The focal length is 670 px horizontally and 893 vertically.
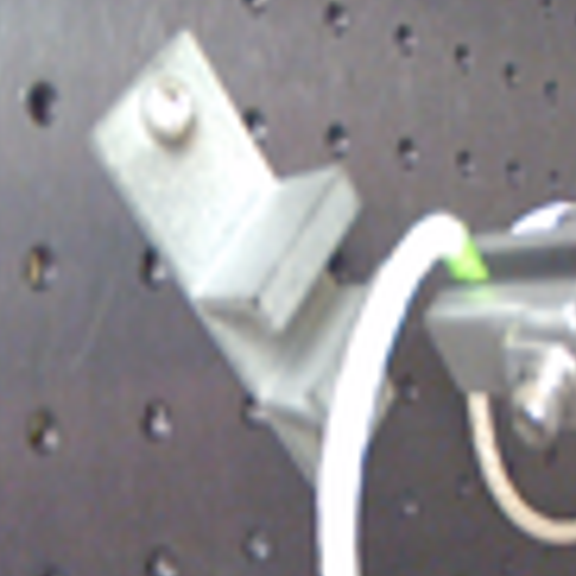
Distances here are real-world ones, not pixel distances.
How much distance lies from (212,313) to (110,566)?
46 millimetres

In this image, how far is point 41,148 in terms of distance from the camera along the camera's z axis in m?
0.123

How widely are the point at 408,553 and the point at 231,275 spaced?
3.37 inches

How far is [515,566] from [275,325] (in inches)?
5.24

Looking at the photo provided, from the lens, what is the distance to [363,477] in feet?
0.552

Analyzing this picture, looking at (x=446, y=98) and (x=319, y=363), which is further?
(x=446, y=98)

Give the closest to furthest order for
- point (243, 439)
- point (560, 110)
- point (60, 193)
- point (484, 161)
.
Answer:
point (60, 193)
point (243, 439)
point (484, 161)
point (560, 110)

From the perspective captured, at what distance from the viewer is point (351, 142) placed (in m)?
0.167

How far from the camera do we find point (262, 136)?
0.499 ft

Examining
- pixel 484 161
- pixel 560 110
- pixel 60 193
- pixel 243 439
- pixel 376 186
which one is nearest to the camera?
pixel 60 193

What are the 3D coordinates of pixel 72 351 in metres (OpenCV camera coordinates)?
(-0.042, 0.009, 0.126)

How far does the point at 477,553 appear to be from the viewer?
194 mm

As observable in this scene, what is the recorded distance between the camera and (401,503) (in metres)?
0.179

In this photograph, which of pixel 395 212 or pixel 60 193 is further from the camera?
pixel 395 212

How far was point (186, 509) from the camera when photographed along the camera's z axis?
0.140m

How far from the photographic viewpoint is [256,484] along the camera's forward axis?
0.491ft

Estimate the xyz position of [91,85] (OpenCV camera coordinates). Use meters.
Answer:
(-0.040, -0.031, 0.129)

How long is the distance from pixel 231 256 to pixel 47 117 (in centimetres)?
4.7

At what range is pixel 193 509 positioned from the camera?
5.54 inches

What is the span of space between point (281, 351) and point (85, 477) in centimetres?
4.8

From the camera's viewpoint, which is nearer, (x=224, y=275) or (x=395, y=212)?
(x=224, y=275)

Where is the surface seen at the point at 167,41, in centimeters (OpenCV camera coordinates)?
(-2.6, -4.0, 13.8)

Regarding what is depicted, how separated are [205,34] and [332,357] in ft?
0.199
